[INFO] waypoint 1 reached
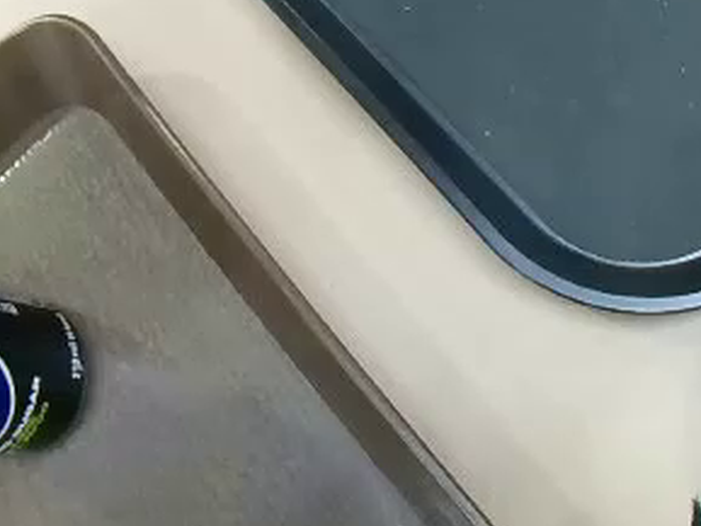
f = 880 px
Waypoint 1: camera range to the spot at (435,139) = 25.1 centimetres
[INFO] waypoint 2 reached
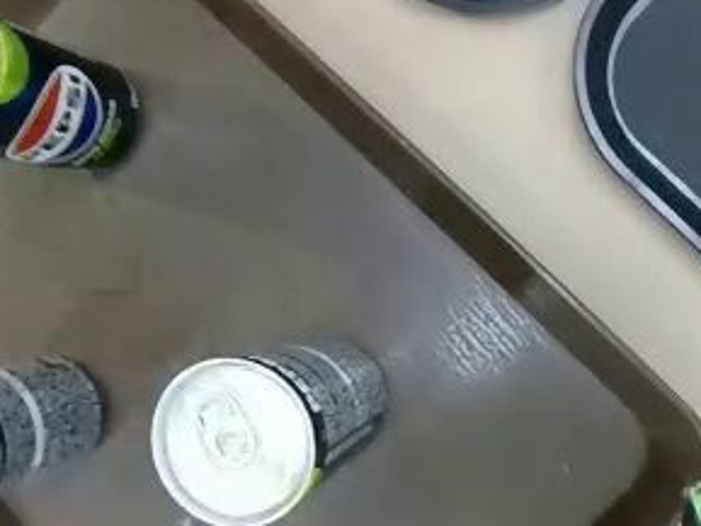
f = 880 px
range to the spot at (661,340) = 34.2 centimetres
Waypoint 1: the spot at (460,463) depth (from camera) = 24.0 centimetres
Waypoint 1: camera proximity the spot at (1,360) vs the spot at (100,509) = the spot at (1,360)
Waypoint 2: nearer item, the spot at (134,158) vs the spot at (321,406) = the spot at (321,406)
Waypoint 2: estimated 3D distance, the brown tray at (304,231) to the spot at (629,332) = 14.2 centimetres
